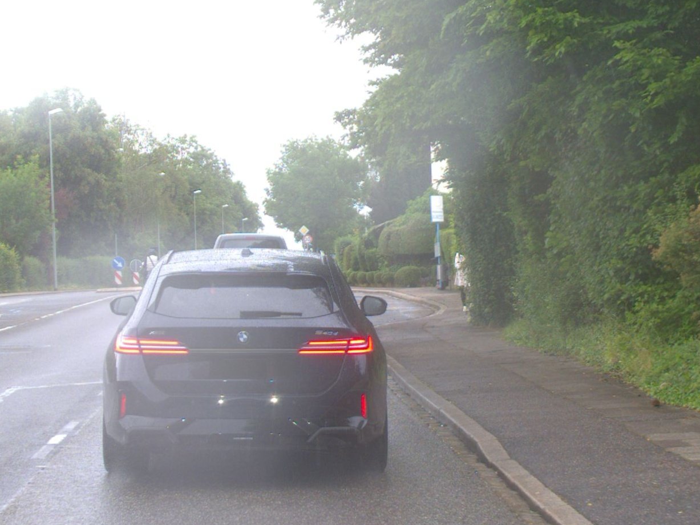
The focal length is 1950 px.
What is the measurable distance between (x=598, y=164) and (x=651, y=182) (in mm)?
1395

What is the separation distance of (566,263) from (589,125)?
4758 mm

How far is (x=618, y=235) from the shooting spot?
2095 cm

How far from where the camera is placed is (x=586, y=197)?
22.2 m

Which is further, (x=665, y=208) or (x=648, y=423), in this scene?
(x=665, y=208)

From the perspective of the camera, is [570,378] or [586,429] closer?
[586,429]

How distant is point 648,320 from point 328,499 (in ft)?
28.1

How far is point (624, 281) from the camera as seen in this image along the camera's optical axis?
20.6 metres

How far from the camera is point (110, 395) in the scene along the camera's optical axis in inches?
466

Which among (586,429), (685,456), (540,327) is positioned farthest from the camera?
(540,327)

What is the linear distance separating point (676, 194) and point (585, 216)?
8.27 feet

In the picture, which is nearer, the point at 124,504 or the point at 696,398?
the point at 124,504

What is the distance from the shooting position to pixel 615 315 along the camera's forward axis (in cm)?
2446

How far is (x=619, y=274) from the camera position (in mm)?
20887

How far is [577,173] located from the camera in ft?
85.5

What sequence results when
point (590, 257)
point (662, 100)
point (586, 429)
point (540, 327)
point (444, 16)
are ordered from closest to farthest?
point (586, 429), point (662, 100), point (444, 16), point (590, 257), point (540, 327)

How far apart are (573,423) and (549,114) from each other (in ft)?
27.4

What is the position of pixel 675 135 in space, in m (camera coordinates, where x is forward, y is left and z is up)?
(19.41, -3.20, 1.24)

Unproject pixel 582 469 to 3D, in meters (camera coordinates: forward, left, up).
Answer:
(13.18, -1.56, -1.38)

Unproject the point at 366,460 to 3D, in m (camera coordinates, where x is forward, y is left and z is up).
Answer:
(11.87, -0.10, -1.19)

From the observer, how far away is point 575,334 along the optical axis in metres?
24.5

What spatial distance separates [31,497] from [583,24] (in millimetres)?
9118

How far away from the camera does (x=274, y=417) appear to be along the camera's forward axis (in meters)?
11.8
